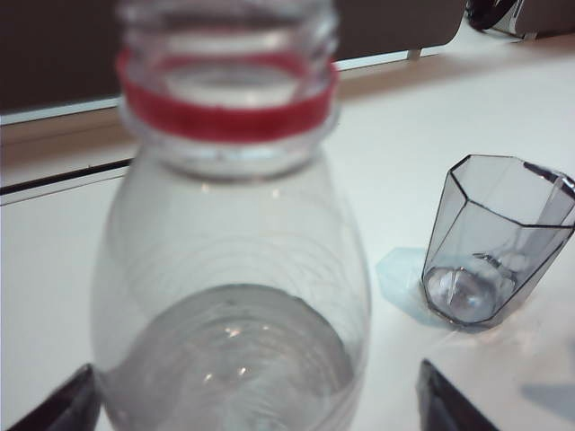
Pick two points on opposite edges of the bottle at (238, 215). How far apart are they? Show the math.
Real size ≈ 21.6 cm
Edges: (109, 215), (350, 215)
Size in pixels = 350 - 109 = 241 px
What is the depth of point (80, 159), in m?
0.422
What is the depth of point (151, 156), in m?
0.438
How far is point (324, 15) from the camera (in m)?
0.585
